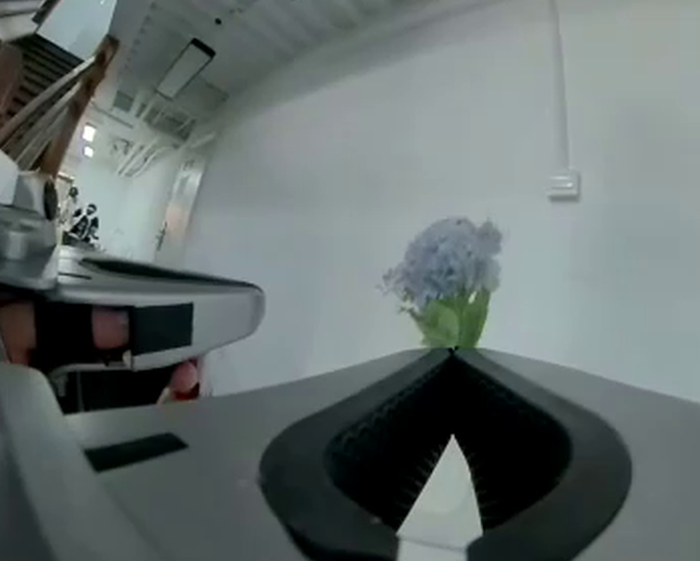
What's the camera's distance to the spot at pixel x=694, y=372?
16.7 in.
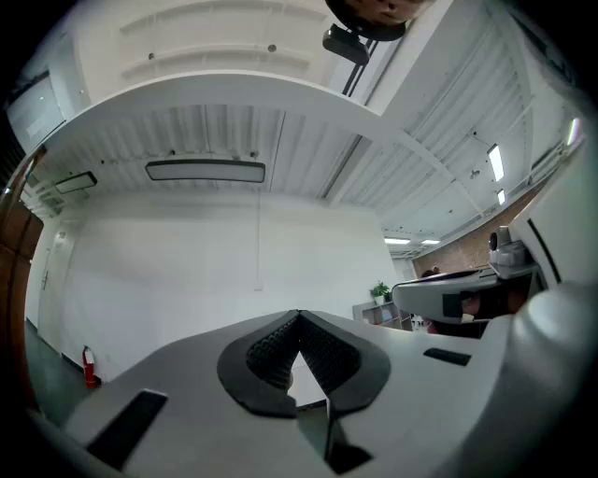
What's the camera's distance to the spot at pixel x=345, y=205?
89.2 in.
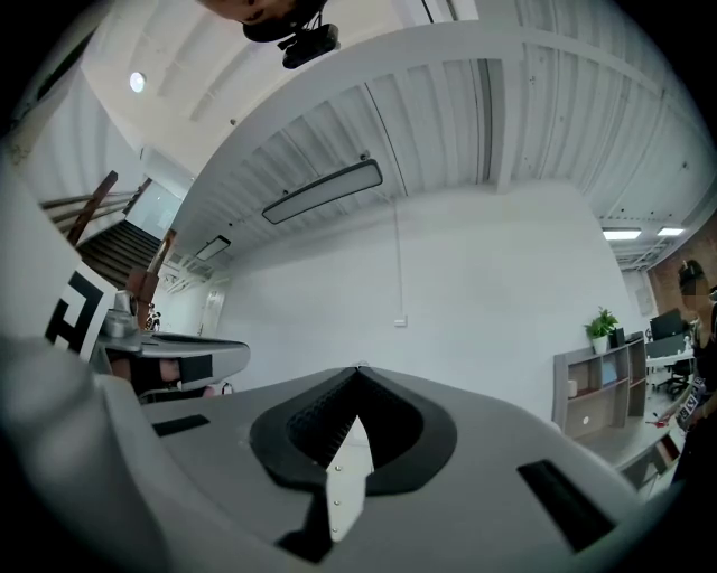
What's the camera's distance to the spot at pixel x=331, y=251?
70.2 in.
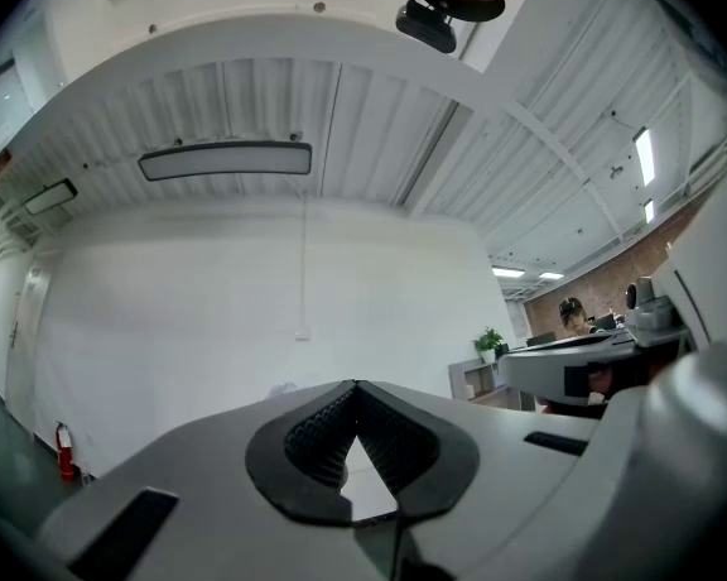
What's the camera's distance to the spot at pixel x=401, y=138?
48.3 in.
